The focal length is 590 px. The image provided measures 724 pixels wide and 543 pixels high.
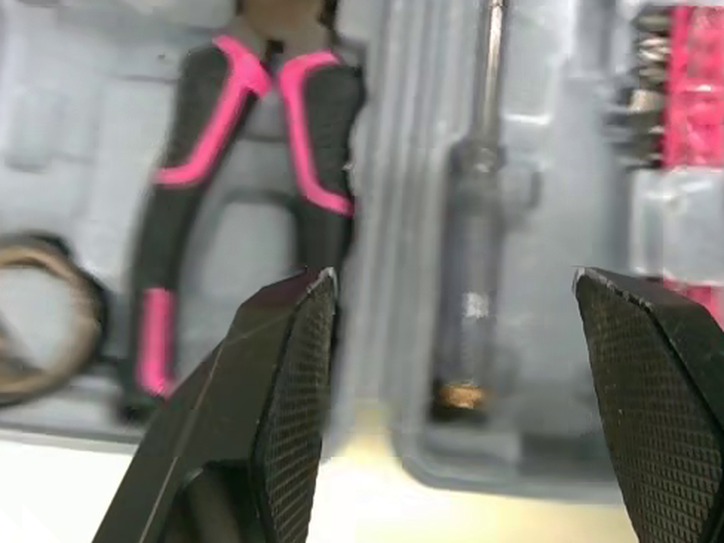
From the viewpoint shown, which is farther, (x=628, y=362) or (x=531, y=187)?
(x=531, y=187)

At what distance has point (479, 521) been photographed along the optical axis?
0.522 feet

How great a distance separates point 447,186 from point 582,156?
0.040 m

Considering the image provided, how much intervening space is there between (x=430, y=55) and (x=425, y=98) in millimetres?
13

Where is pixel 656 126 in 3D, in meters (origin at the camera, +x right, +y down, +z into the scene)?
(0.084, -0.041, 0.158)

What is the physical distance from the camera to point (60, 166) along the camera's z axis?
167mm

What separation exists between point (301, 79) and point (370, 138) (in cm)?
2.4

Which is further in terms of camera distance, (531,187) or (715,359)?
(531,187)

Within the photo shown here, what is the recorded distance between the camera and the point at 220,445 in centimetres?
6.3

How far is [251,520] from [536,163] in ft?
0.417

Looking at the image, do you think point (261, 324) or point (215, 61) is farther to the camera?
point (215, 61)

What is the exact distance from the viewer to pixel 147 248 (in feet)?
0.516

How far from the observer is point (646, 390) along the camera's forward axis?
0.075 metres

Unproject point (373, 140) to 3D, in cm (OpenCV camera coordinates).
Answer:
(0.4, -3.6, 15.8)

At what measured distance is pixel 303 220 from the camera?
0.517ft

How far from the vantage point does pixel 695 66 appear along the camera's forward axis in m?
0.155

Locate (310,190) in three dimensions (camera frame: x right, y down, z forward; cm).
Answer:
(-1.3, -2.1, 15.6)

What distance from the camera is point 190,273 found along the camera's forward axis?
161 mm

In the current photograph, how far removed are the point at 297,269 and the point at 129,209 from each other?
49 mm

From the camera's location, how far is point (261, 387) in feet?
0.223

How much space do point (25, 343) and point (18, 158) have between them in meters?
0.051
